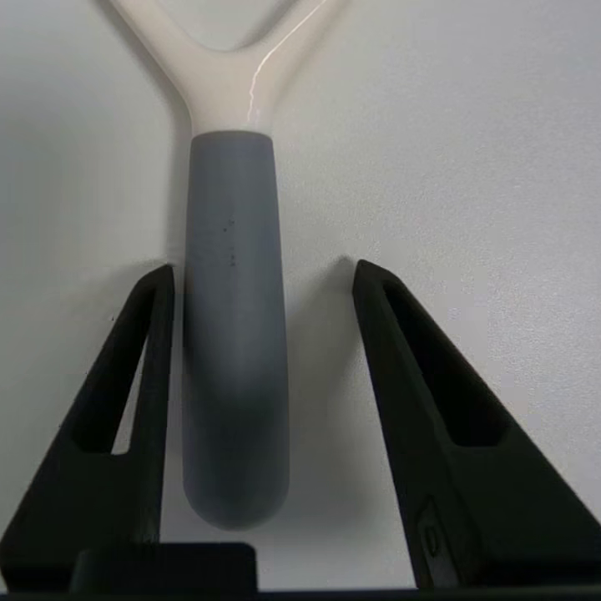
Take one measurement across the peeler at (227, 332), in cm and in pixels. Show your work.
Actual size ≈ 10.9 cm
Edge pixels: (227, 50), (227, 526)
Size in the image = 526 − 50 = 476 px
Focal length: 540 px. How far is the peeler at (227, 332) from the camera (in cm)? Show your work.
Depth = focal length × actual size ÷ size in the image = 540 × 10.9 ÷ 476 = 12.4 cm
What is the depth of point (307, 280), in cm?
12.9
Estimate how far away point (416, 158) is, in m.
0.125
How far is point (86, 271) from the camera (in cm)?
13.1
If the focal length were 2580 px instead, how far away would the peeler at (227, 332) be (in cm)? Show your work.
Depth = focal length × actual size ÷ size in the image = 2580 × 10.9 ÷ 476 = 59.1 cm
